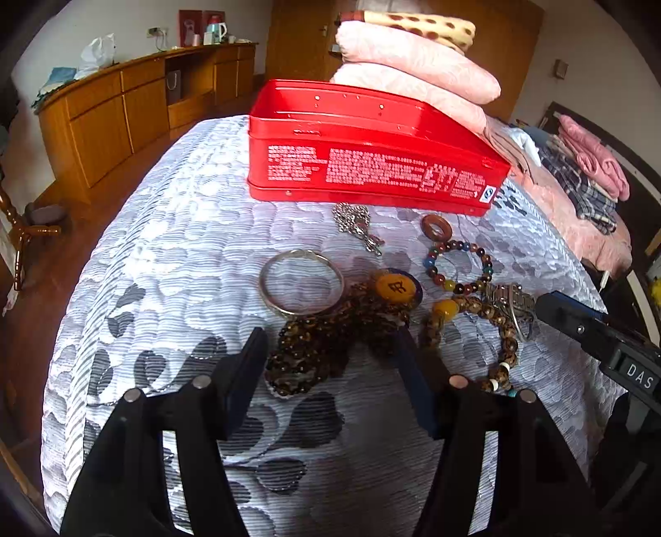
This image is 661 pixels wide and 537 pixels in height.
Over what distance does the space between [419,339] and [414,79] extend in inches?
38.53

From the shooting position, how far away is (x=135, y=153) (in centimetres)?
109.4

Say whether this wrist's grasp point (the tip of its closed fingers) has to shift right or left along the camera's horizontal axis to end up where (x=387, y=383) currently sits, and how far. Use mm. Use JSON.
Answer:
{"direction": "right", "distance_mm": 28}

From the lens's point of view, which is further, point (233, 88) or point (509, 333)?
point (233, 88)

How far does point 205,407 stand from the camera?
0.203ft

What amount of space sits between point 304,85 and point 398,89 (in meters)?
0.665

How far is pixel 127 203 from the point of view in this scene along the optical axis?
17.5 centimetres

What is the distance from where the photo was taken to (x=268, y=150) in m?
0.161

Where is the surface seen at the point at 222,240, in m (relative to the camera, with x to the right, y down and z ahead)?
(-0.075, -0.021, 0.161)

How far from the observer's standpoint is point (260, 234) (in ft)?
0.561

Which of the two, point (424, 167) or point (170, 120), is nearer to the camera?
point (424, 167)

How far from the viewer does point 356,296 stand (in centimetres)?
13.9

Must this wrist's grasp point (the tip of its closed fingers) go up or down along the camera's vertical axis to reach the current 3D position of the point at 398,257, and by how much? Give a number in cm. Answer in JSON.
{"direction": "up", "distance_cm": 4.4}

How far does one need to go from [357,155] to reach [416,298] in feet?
0.361

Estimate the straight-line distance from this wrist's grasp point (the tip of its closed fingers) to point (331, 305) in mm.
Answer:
19

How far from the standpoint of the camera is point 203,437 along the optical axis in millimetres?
49

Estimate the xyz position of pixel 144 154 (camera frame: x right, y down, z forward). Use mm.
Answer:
(-1158, -721, 1127)

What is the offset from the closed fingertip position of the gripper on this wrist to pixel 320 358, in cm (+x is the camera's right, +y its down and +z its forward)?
(-0.5, 0.7, -1.5)

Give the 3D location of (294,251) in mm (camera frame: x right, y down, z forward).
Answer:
(-24, -13, 163)

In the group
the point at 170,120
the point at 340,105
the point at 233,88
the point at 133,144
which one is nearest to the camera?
the point at 340,105

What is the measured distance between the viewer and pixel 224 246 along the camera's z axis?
0.159 metres

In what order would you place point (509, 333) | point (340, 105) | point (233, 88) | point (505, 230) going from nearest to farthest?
point (509, 333) → point (505, 230) → point (340, 105) → point (233, 88)

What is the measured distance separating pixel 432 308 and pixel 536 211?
0.329m

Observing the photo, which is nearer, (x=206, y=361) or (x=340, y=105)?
(x=206, y=361)

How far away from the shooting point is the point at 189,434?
1.93 inches

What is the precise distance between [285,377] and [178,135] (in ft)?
6.331

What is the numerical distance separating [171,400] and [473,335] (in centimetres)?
16.6
